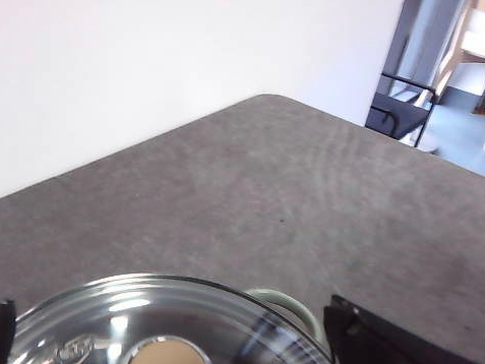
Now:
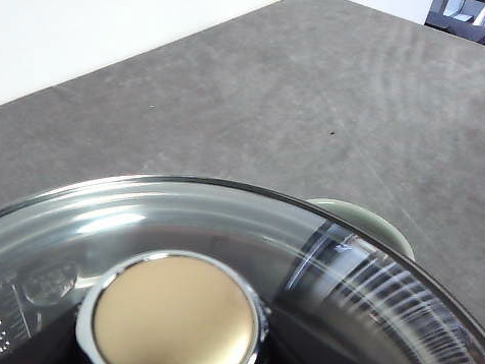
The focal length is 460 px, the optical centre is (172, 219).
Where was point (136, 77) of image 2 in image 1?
[124, 169]
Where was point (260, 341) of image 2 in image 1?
out of view
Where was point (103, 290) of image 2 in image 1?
[132, 357]
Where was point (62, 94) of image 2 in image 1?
[64, 183]
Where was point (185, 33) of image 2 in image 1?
[164, 129]
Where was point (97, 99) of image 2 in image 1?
[92, 188]
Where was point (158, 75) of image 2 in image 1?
[142, 167]
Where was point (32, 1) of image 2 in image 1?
[43, 114]
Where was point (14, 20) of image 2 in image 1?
[29, 129]
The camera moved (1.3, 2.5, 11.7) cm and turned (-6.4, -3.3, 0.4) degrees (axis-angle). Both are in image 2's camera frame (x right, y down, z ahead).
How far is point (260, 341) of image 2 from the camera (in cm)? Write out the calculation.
In image 1: out of view, so can't triangulate
Estimated depth ≈ 10.2 cm
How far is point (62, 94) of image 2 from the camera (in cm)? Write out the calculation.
In image 1: (64, 183)
Lens distortion: small
Without the rotation = (64, 183) rotated by (6.4, 3.3, -0.4) degrees = (90, 132)
Parallax in y = 132 - 94 = 38 px
Pixels from centre = 132 - 219 = -87 px
Depth = (focal length × move down - pixels from centre × move ahead) / parallax = (460 × 2.5 - (-87) × 11.7) / 38 = (1150 - (-1017.9)) / 38 = 2167.9 / 38 = 57.1 cm
